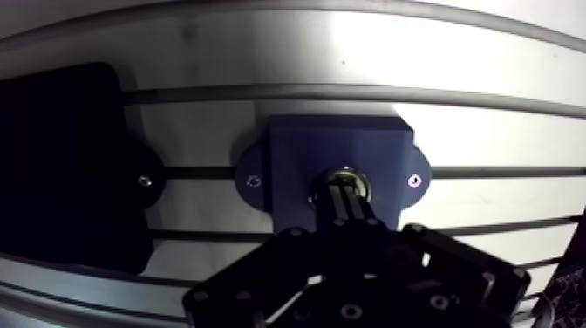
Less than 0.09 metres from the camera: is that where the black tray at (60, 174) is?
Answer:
no
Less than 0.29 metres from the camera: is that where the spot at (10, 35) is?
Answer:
yes
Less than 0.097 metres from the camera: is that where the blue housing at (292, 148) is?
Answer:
no
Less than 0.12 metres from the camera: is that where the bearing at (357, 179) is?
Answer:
no
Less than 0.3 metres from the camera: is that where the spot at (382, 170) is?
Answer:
yes
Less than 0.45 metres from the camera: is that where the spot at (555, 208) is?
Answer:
yes
